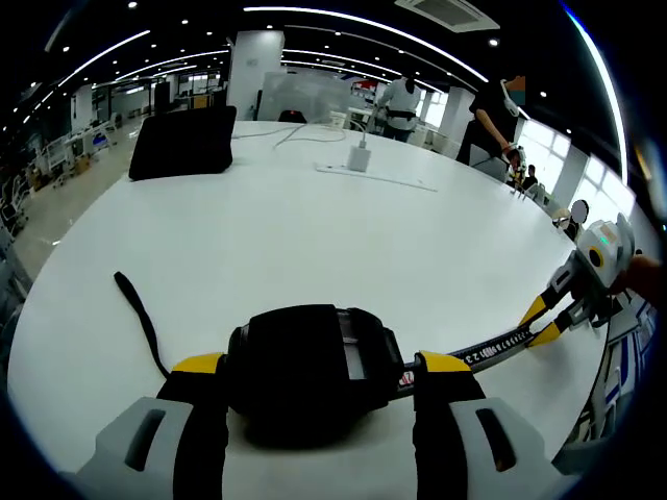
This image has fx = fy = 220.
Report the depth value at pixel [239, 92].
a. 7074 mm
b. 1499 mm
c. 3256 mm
c
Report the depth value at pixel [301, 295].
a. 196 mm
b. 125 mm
a
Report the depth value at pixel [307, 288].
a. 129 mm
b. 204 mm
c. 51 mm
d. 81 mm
b
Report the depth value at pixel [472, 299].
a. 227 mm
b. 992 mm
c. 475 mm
a
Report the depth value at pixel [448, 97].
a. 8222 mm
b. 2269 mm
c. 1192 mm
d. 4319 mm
d
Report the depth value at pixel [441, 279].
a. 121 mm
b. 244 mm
b
